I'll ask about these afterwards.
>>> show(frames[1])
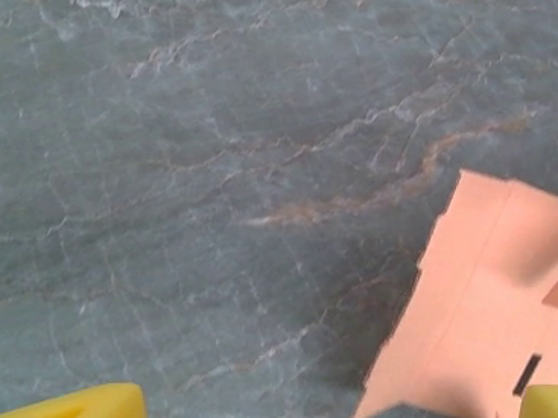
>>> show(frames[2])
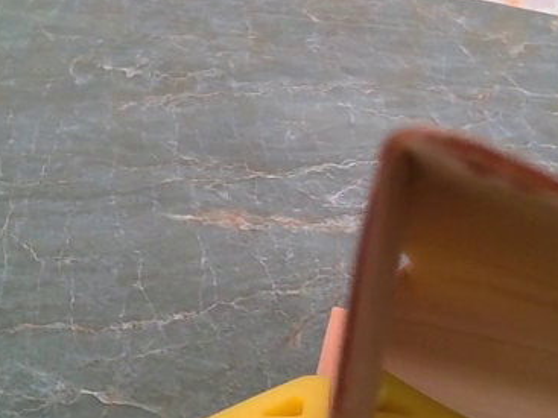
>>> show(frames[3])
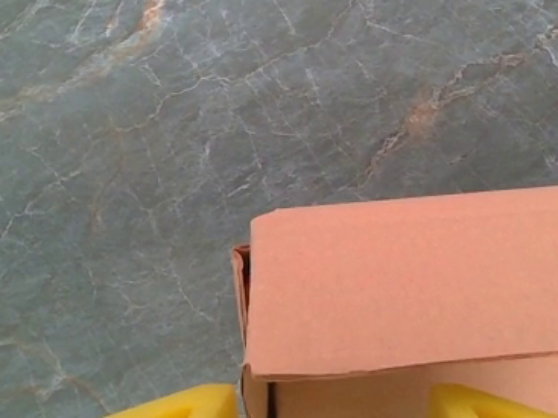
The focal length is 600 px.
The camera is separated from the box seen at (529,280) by 4 inches.
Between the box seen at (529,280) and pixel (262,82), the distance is 6 inches.
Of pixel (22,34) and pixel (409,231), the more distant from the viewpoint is pixel (22,34).
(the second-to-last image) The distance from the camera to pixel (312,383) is 4 inches.
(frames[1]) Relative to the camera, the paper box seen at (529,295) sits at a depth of 9 inches.
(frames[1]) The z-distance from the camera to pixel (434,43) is 13 inches.
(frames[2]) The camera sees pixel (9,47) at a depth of 13 inches.
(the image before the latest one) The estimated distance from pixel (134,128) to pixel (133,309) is 4 inches.
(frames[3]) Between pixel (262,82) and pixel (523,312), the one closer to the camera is pixel (523,312).
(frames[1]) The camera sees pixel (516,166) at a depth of 12 inches.
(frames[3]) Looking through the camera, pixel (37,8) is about 9 inches away.
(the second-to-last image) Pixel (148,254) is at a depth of 9 inches.
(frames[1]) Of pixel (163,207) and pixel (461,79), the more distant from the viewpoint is pixel (461,79).
